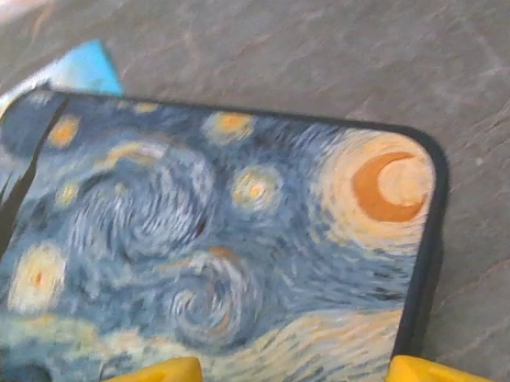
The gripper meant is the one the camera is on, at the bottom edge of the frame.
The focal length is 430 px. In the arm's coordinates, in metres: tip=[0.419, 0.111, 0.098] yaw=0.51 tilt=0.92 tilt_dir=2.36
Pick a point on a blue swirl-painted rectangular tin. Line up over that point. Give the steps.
Blue swirl-painted rectangular tin: pixel (196, 211)
Where the gripper would land: (307, 380)
Error right in the image ~ -0.034 m
Error up in the image ~ 0.048 m
Image right, in the arm's axes = (cos(yaw), sin(yaw)) = (cos(0.51), sin(0.51)) = (0.873, 0.488)
Image up, in the arm's axes = (-sin(yaw), cos(yaw)) = (-0.488, 0.873)
Move = error right * image right + error up * image up = -0.034 * (0.873, 0.488) + 0.048 * (-0.488, 0.873) = (-0.053, 0.025) m
Goal = tip + move = (0.419, 0.111) + (-0.053, 0.025) = (0.366, 0.136) m
Length of the move = sqrt((-0.053)**2 + 0.025**2) = 0.059 m
Already lined up (within 0.02 m)? 0.059 >= 0.02, so no
